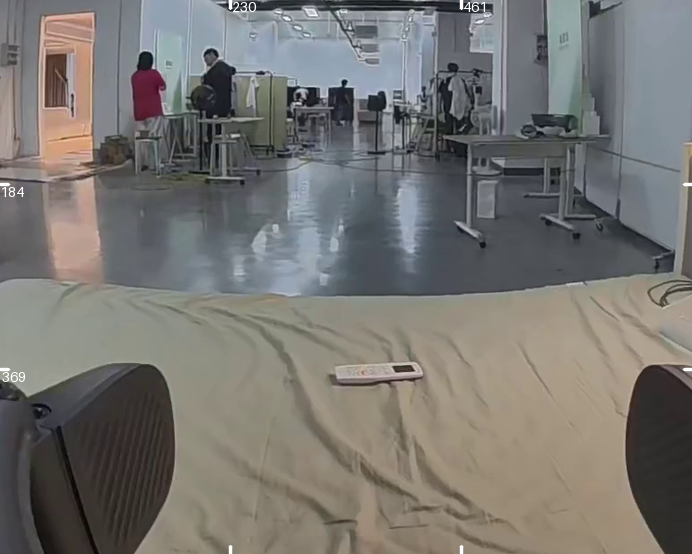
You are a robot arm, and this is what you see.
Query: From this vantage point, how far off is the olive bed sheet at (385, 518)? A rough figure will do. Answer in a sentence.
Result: The picture puts the olive bed sheet at (385, 518) at a depth of 600 mm.
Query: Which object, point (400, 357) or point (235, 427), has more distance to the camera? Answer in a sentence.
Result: Checking point (400, 357) against point (235, 427), the farther from the camera turns out to be point (400, 357).
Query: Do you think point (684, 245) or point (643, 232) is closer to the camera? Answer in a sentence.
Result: Of point (684, 245) and point (643, 232), the camera is closer to point (684, 245).
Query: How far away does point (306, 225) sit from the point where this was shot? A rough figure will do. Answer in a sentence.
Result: The camera depth at point (306, 225) is 4053 mm.
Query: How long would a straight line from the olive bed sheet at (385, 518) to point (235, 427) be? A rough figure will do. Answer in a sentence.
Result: Measured point to point, the olive bed sheet at (385, 518) and point (235, 427) are 289 mm apart.
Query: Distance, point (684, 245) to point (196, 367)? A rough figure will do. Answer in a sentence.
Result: The distance of point (684, 245) from point (196, 367) is about 1288 mm.
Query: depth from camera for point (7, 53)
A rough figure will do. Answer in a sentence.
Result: In this image, the depth of point (7, 53) is roughly 6249 mm.
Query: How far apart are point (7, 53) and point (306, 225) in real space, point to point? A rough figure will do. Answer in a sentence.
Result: Point (7, 53) and point (306, 225) are 6060 mm apart.
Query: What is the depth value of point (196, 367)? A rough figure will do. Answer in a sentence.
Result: From where the picture was taken, point (196, 367) is about 959 mm away.
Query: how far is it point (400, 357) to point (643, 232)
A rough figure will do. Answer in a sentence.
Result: The real-world distance between point (400, 357) and point (643, 232) is approximately 3037 mm.
